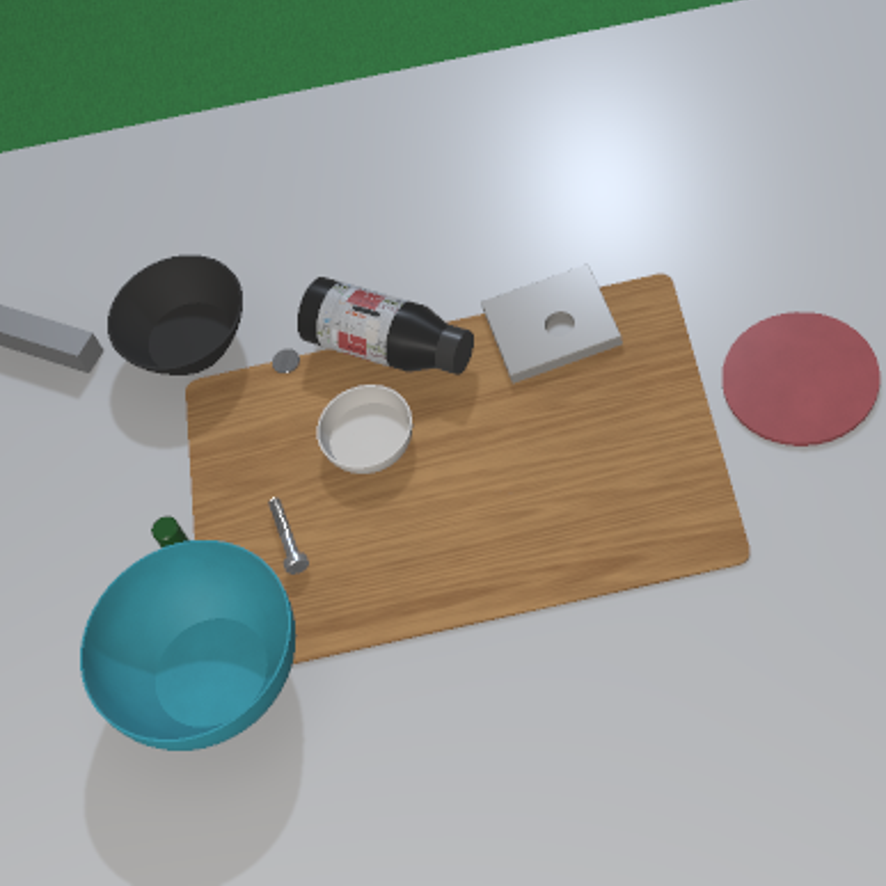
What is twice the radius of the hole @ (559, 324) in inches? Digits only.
0.8

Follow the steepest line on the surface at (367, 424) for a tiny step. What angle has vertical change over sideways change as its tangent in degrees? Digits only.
0

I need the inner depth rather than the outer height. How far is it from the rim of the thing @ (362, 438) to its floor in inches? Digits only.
0.5

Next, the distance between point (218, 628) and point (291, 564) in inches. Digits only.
2.3

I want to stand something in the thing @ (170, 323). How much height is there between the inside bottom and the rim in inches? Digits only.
1.2

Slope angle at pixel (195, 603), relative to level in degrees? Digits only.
43

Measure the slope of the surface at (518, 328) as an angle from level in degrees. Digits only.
0

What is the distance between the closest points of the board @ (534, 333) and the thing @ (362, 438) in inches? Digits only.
2.7

